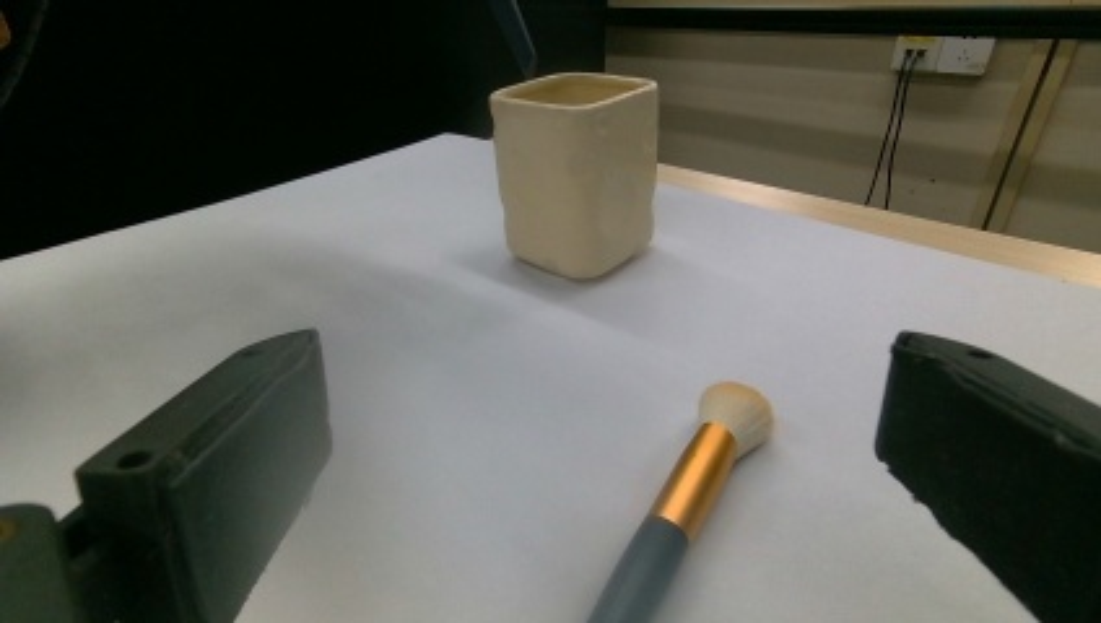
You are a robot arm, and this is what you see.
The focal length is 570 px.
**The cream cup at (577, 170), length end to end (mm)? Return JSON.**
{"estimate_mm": 137}

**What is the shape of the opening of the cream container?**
The opening is roughly square with rounded corners.

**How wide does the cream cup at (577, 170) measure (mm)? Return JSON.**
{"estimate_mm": 96}

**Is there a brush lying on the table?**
Yes, there is.

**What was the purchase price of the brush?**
The price of the brush cannot be determined from the photo.

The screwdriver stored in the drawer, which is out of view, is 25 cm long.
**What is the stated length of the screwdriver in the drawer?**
25 cm.

